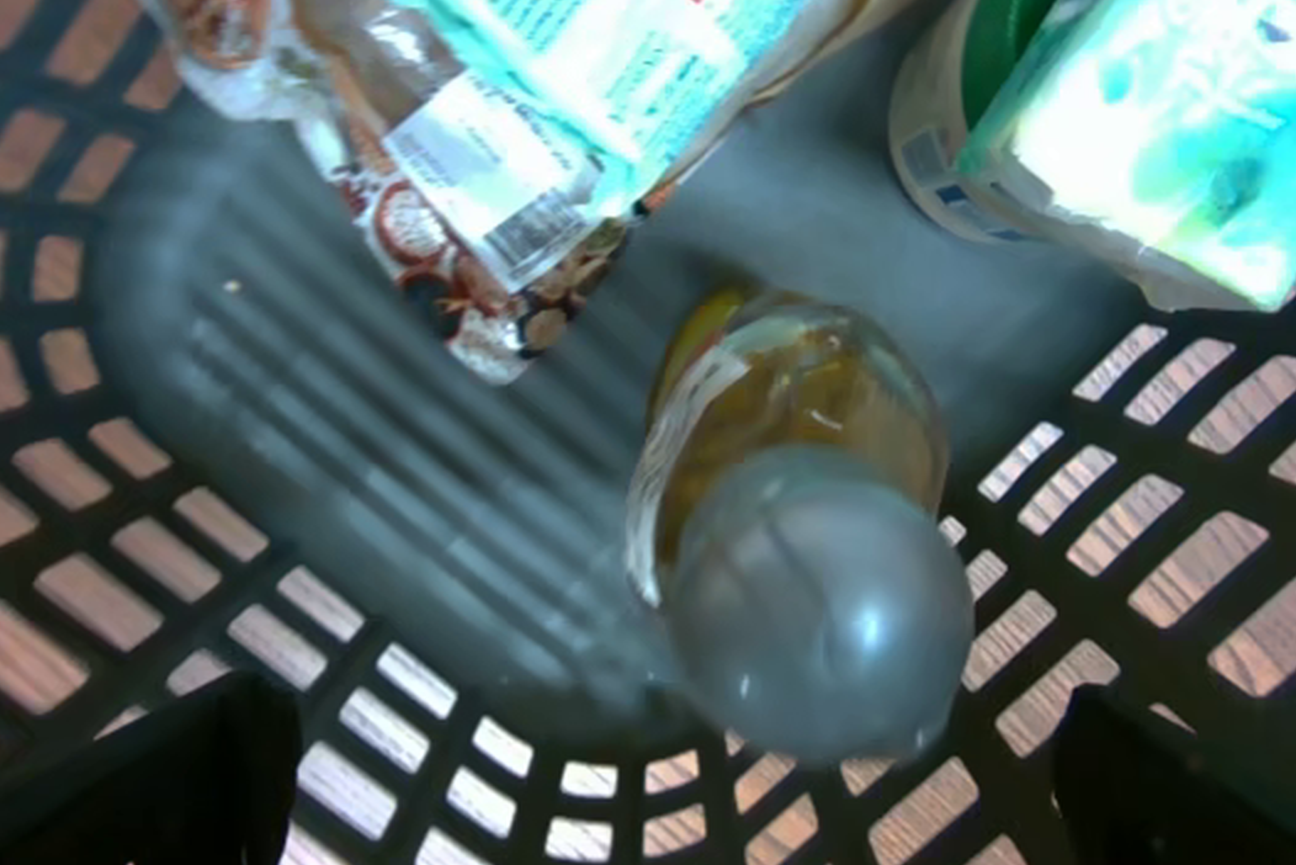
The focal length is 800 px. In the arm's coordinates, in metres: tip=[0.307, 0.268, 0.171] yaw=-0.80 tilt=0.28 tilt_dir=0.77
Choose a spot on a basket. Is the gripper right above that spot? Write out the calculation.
Basket: at (213, 484)
Where the gripper would land: (666, 458)
Offset right in the picture ≈ -0.131 m
Offset up in the picture ≈ -0.006 m
Picture right, in the arm's axes = (cos(yaw), sin(yaw)) = (cos(-0.80), sin(-0.80)) = (0.697, -0.717)
Picture up, in the arm's axes = (-sin(yaw), cos(yaw)) = (0.717, 0.697)
Move = offset right × picture right + offset up × picture up = -0.131 × (0.697, -0.717) + (-0.006) × (0.717, 0.697) = (-0.096, 0.090) m
Target = tip + move = (0.307, 0.268) + (-0.096, 0.090) = (0.211, 0.358) m
Distance to move = √((-0.096)² + 0.090²) = 0.132 m
Lined up (within 0.02 m)? 0.132 ≥ 0.02, so no
